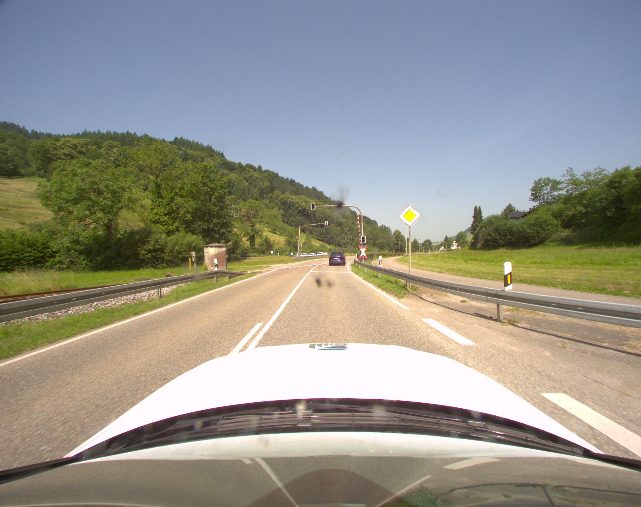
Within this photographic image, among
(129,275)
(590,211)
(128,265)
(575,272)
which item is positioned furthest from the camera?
(590,211)

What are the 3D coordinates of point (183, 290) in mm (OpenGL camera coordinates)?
(-5620, -1514, -9546)

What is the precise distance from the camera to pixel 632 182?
38.3m

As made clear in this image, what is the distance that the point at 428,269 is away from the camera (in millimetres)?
16022

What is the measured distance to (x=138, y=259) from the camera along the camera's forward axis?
3022 centimetres

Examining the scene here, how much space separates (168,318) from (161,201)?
3895cm

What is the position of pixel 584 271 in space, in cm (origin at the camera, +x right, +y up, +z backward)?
(1048, -77, -967)

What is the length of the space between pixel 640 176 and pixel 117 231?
3031 inches

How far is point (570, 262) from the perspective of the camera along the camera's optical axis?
40.2 ft

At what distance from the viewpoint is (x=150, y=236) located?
30185 millimetres

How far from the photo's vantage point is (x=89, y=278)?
65.5 ft

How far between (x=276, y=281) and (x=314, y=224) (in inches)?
1074

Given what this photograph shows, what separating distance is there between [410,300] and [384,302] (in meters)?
1.01

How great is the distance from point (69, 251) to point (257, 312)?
33639mm

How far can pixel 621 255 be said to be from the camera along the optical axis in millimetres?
12217

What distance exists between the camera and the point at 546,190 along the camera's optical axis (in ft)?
249

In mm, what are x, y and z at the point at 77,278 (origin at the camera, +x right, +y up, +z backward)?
(-19962, -2112, -19337)

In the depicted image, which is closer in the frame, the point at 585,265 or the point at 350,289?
the point at 350,289

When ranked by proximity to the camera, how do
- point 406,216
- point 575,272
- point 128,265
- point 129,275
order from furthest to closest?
1. point 128,265
2. point 129,275
3. point 575,272
4. point 406,216

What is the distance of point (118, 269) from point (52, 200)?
902cm

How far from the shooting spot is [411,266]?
64.0 ft

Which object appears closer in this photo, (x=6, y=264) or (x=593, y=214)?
(x=6, y=264)

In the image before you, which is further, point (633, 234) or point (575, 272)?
point (633, 234)
